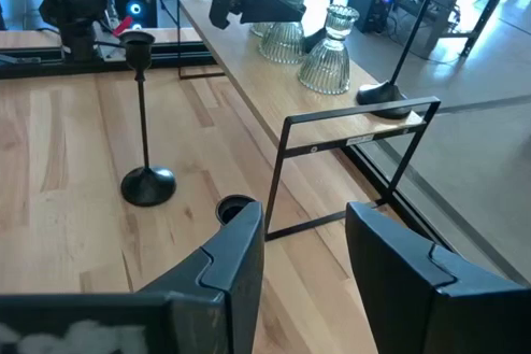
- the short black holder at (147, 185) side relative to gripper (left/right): left
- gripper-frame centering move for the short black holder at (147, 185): left by 178 mm, down by 130 mm
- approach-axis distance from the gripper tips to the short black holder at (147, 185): 311 mm
